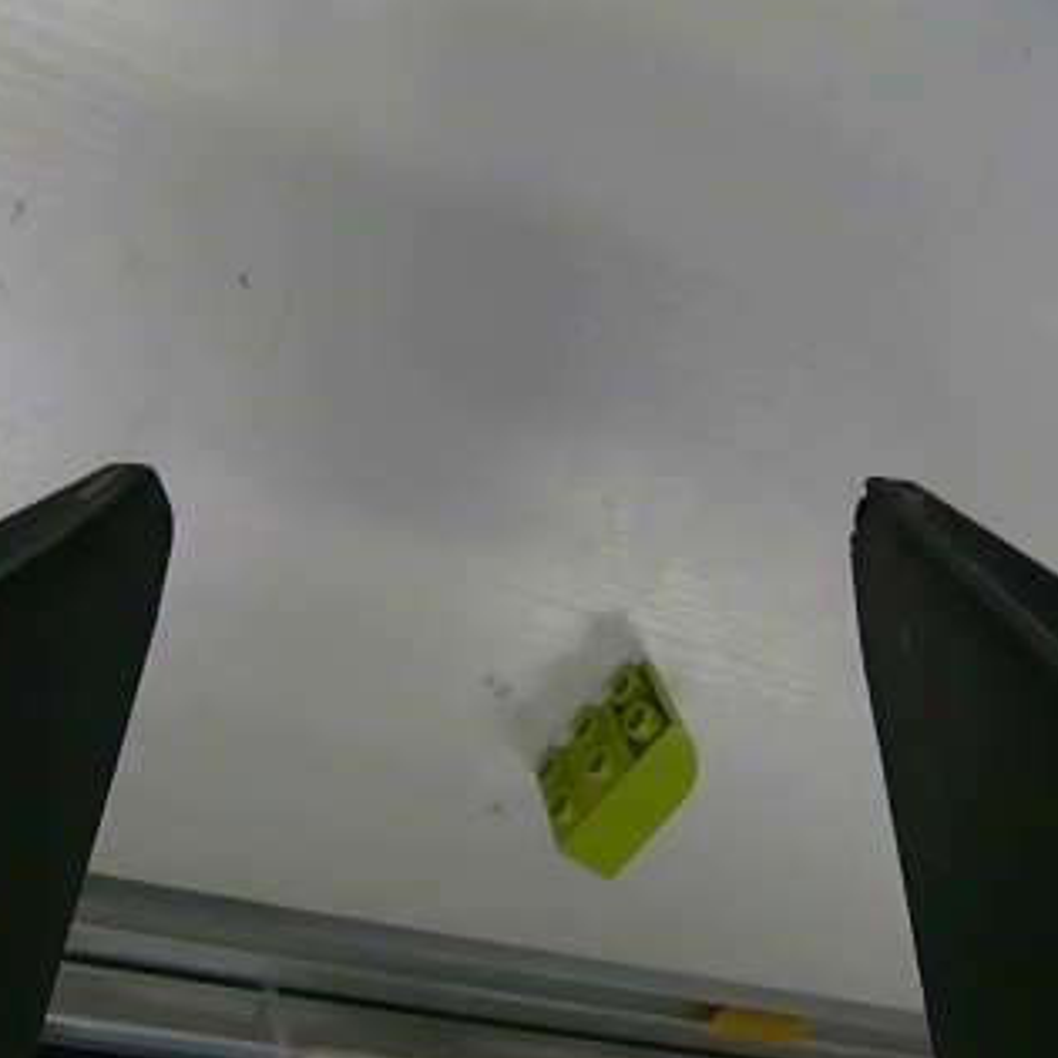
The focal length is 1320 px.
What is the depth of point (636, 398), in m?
0.338
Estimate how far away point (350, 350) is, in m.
0.319
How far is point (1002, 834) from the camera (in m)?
0.097
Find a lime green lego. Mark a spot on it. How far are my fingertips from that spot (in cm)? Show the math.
Where the fingertips would meet: at (493, 502), depth ≈ 14.9 cm
Lime green lego: at (619, 777), depth ≈ 34.4 cm
Forward = object depth - fingertip depth = 34.4 - 14.9 = 19.5 cm
Right of the fingertips ≈ 2.5 cm
Down from the fingertips ≈ 9.4 cm
Straight-line distance = √(forward² + right² + down²) = √(19.5² + 2.5² + 9.4²) = 21.8 cm
